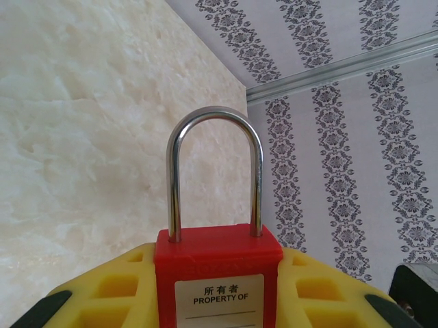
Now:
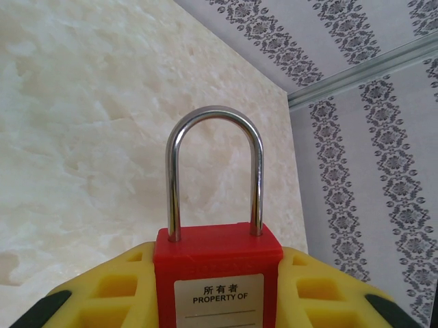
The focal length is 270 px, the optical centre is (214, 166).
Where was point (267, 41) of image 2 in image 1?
[233, 34]
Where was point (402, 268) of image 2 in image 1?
[335, 255]
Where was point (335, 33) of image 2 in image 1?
[296, 37]
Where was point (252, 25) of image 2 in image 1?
[220, 16]
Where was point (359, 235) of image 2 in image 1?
[302, 226]
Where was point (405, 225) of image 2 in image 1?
[341, 218]
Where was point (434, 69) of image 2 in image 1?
[374, 82]
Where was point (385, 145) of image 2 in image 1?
[330, 146]
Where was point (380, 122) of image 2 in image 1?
[327, 124]
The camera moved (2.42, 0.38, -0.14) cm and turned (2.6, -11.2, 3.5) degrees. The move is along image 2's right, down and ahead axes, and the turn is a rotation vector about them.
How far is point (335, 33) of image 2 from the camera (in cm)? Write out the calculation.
Same point in image 1: (296, 37)
Lens distortion: small
With the camera's turn undone = (296, 37) rotated by (-2.6, 11.2, -3.5) degrees = (347, 36)
Shift in x = 347 − 335 = 12 px
Pixels from centre = 347 − 214 = 133 px
Depth = (focal length × move right − pixels from centre × move ahead) / shift = (270 × 2.42 − 133 × (-0.14)) / 12 = (653.4 − (-18.62)) / 12 = 672.02 / 12 = 56.0 cm
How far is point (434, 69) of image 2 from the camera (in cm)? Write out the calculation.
Same point in image 1: (374, 82)
Lens distortion: small
With the camera's turn undone = (374, 82) rotated by (-2.6, 11.2, -3.5) degrees = (446, 71)
Shift in x = 446 − 434 = 12 px
Pixels from centre = 446 − 214 = 232 px
Depth = (focal length × move right − pixels from centre × move ahead) / shift = (270 × 2.42 − 232 × (-0.14)) / 12 = (653.4 − (-32.48)) / 12 = 685.88 / 12 = 57.2 cm
